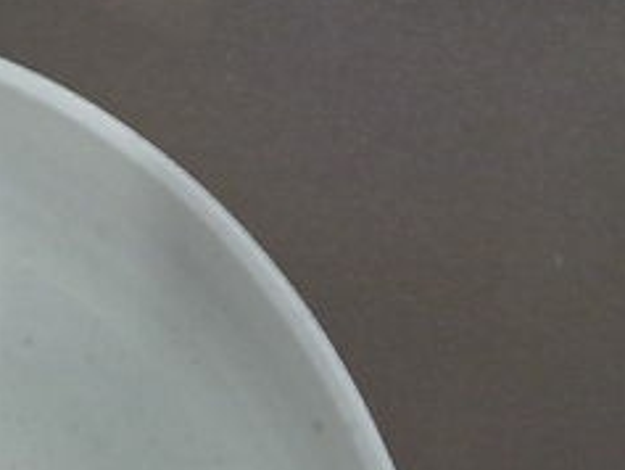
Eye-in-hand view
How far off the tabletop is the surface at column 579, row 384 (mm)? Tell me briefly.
The surface at column 579, row 384 is 0 mm above the tabletop.
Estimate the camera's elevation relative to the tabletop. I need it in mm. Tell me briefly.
The camera is 192 mm above the tabletop.
